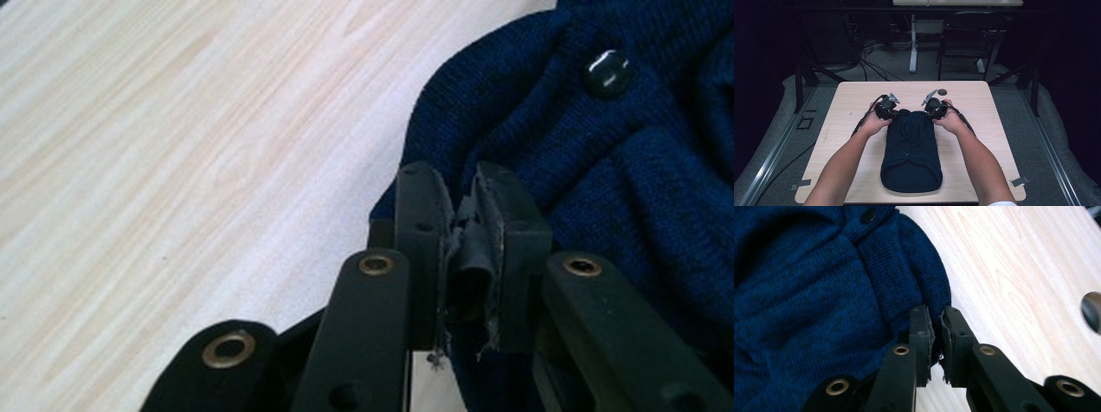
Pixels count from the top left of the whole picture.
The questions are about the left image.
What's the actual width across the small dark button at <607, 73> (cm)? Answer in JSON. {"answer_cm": 1.0}
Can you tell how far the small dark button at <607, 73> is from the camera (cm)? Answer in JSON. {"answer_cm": 9.6}
